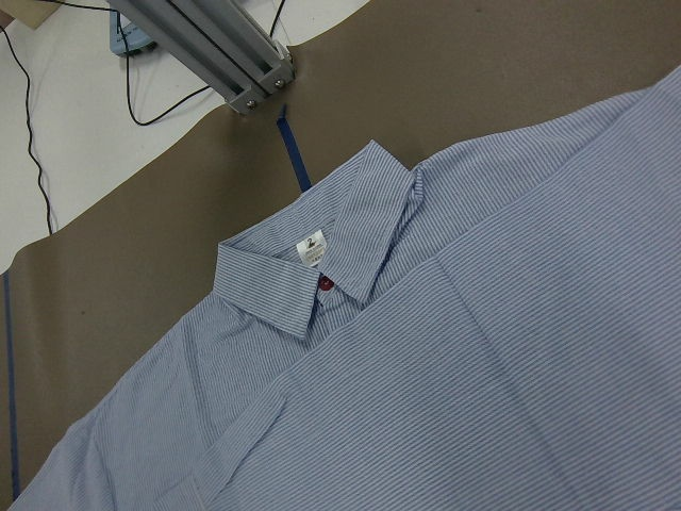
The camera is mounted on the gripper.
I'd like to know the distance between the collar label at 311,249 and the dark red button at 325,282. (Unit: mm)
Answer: I'd say 33 mm.
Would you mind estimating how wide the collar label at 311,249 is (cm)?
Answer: Around 2.4 cm, I'd say.
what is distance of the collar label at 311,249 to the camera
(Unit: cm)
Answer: 39.5 cm from the camera.
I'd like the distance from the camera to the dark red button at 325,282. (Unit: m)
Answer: The camera is 0.378 m from the dark red button at 325,282.
